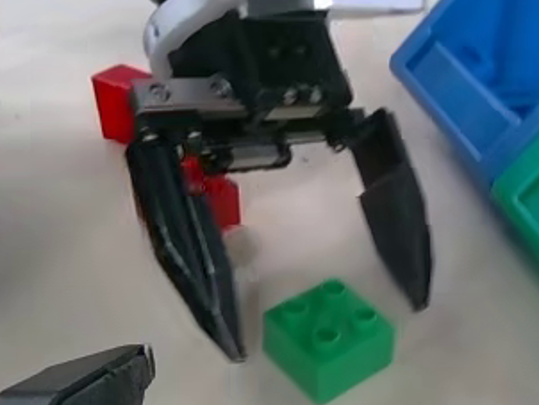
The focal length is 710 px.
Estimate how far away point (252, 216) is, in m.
0.298
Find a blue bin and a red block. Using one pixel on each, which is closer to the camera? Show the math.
Blue bin: pixel (518, 38), depth ≈ 35.6 cm
Red block: pixel (113, 82), depth ≈ 31.7 cm
Depths: 31.7 < 35.6
Closer: red block
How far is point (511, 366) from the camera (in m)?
0.242
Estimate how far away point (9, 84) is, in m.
0.377
